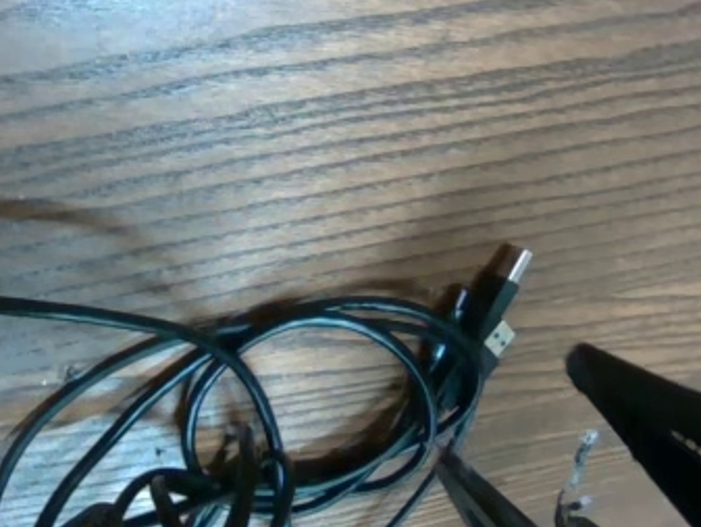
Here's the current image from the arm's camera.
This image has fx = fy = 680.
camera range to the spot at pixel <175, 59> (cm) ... 19
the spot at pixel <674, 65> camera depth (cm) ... 26
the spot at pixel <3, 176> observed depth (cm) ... 18
